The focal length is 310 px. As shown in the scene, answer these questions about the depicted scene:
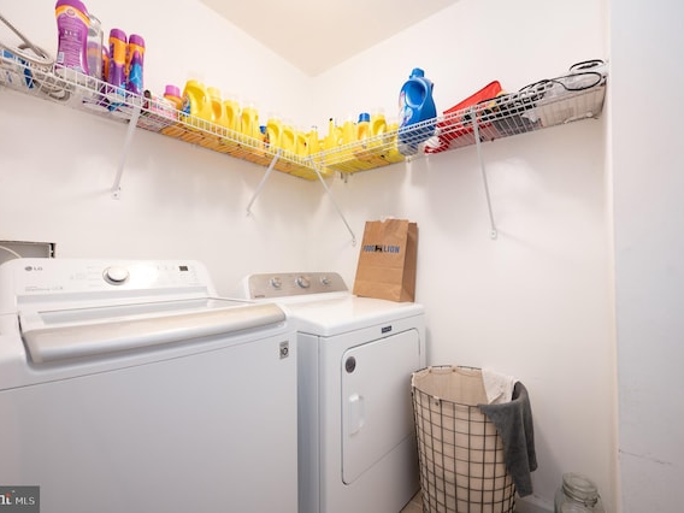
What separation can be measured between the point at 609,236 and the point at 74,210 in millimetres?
2096

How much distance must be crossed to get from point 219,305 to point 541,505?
1735mm

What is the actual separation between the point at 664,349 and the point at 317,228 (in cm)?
195

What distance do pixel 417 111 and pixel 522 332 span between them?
122 centimetres

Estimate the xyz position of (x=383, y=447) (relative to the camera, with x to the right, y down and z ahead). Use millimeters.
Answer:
(186, 857, 1386)

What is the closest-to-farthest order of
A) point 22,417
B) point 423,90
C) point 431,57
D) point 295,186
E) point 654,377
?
1. point 22,417
2. point 654,377
3. point 423,90
4. point 431,57
5. point 295,186

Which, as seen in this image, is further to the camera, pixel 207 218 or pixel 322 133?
pixel 322 133

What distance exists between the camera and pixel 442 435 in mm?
1321

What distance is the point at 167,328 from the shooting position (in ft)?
2.51

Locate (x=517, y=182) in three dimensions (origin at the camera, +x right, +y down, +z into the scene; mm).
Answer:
(884, -374, 1559)

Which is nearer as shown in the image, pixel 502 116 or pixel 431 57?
pixel 502 116

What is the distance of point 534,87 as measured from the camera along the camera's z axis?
3.99ft

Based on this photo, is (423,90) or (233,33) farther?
(233,33)

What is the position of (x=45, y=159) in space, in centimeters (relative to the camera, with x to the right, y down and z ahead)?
(-122, -40, 126)

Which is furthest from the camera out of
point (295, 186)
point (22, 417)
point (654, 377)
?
point (295, 186)

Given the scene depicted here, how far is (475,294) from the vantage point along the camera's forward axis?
168 cm

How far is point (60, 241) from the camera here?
4.22ft

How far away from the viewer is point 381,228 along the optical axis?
1903mm

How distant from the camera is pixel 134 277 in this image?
3.90 ft

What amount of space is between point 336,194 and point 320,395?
1533 millimetres

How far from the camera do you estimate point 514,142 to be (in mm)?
1572

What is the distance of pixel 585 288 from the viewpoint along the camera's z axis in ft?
4.51

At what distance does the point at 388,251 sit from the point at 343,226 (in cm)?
51
